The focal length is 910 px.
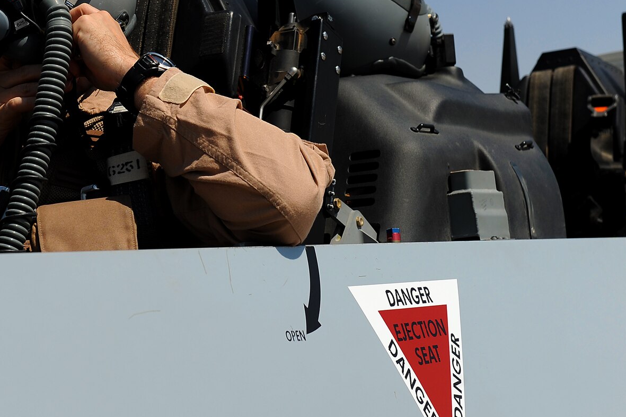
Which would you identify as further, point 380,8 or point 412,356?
point 380,8

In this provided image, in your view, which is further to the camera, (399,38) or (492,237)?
(399,38)

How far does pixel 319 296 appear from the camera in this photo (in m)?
1.39

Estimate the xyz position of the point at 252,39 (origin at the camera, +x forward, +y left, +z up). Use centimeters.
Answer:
(209, 14, 39)

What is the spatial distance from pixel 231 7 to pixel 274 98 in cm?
42

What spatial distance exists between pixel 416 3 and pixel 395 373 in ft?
4.27

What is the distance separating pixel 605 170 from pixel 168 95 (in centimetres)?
241

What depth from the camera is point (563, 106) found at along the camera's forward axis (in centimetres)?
365

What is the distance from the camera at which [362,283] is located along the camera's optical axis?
1.46m

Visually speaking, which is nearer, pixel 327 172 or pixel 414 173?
pixel 327 172

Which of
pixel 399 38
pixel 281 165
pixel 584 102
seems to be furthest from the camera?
pixel 584 102

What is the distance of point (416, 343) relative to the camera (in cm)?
153

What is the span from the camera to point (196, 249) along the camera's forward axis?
4.04 feet

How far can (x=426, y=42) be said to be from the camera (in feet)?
8.34

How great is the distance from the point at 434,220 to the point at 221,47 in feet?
2.16

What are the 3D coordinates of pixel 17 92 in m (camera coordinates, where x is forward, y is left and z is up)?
(1.62, 0.53, 0.21)

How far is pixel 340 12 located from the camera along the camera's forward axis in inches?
94.1

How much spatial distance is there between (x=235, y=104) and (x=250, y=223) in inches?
7.6

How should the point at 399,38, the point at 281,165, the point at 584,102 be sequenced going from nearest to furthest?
the point at 281,165
the point at 399,38
the point at 584,102

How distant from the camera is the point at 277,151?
1.45 metres

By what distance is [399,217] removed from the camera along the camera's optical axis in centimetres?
217

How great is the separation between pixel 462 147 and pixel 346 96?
326mm

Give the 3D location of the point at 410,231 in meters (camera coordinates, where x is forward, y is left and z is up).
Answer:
(2.17, -0.23, -0.05)
